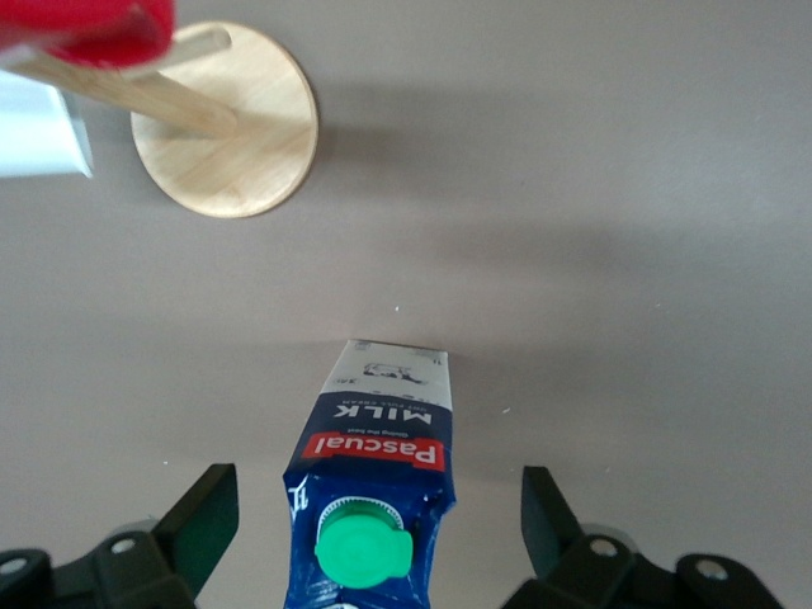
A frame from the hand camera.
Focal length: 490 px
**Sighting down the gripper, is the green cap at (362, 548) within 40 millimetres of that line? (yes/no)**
yes

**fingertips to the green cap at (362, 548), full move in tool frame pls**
7 millimetres to the left, 26 millimetres down and 12 millimetres forward

